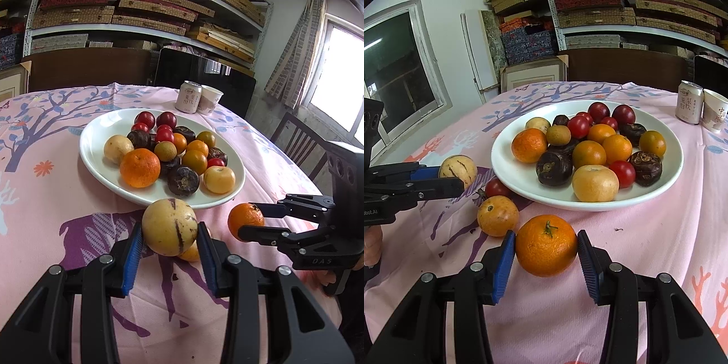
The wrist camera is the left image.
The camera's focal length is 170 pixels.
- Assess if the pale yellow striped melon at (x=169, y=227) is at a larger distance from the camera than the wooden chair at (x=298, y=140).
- No.
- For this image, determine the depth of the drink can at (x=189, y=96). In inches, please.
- 17.6in.
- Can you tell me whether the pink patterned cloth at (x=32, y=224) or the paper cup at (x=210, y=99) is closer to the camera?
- The pink patterned cloth.
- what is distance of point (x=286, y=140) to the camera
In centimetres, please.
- 131.1cm.
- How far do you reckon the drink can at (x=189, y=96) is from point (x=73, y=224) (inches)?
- 17.0in.
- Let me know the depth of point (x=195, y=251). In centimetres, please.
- 15.1cm.
